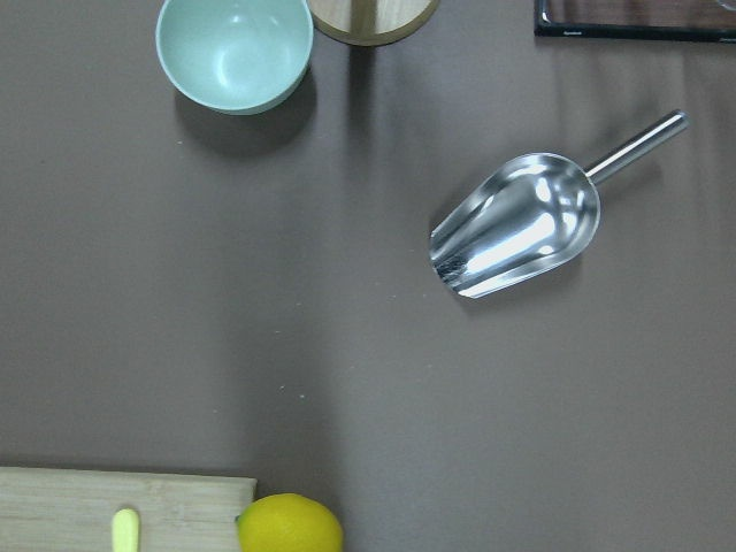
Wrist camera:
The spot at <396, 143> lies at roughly fifty centimetres from the camera.
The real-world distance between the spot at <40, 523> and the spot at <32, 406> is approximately ten centimetres.
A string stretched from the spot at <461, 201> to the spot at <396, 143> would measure eight centimetres.
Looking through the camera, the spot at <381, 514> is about forty-seven centimetres away.
